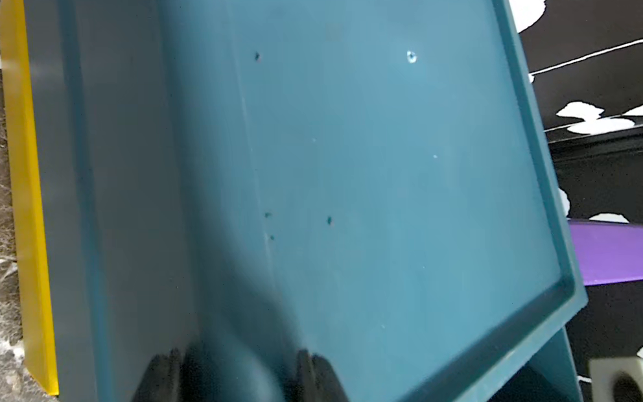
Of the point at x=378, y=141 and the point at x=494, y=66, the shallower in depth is the point at x=378, y=141.
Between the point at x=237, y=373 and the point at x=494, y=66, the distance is 17 centimeters.
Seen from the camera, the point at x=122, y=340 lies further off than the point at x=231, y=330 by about 3 centimeters.
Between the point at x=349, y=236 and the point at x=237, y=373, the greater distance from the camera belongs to the point at x=349, y=236.
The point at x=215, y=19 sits 9 centimeters from the camera.
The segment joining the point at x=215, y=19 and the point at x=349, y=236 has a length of 6 centimeters.
